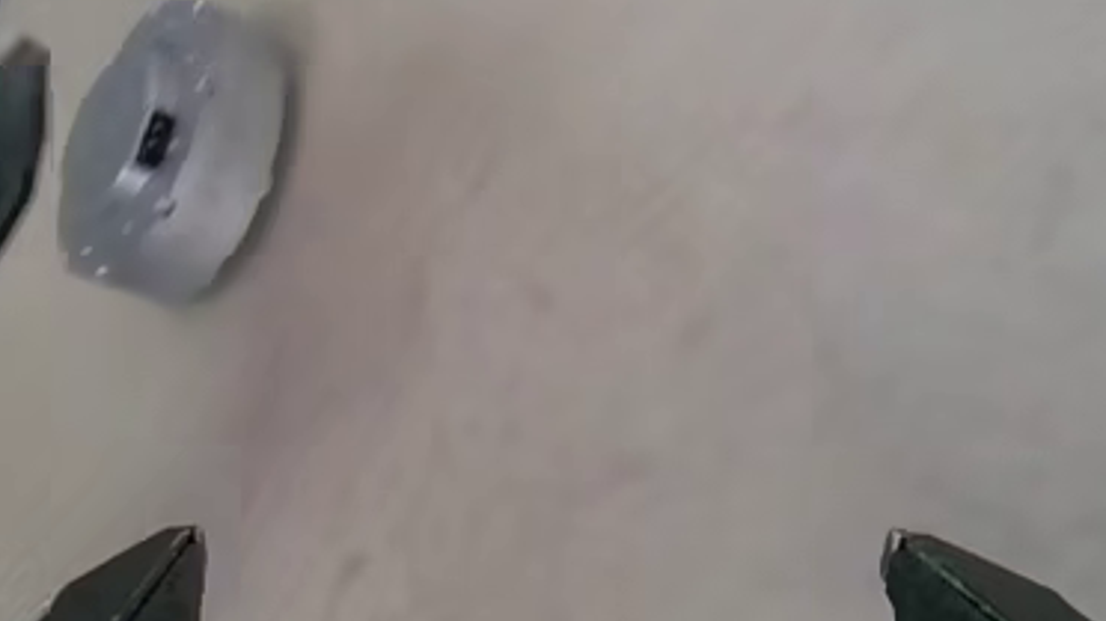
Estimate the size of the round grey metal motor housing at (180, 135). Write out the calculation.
Real size ≈ 9.2 cm
Endpoints: (129, 289), (223, 7)
Size in pixels = sqrt((223 - 129)^2 + (289 - 7)^2) = 297 px
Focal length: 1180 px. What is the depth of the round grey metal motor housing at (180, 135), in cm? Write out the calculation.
Depth = focal length * real size / size in pixels = 1180 * 9.2 / 297 = 36.6 cm
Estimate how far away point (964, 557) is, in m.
0.098
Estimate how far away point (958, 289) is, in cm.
18.7
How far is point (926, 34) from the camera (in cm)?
20.4
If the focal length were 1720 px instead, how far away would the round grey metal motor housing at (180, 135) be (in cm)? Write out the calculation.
Depth = focal length * real size / size in pixels = 1720 * 9.2 / 297 = 53.3 cm
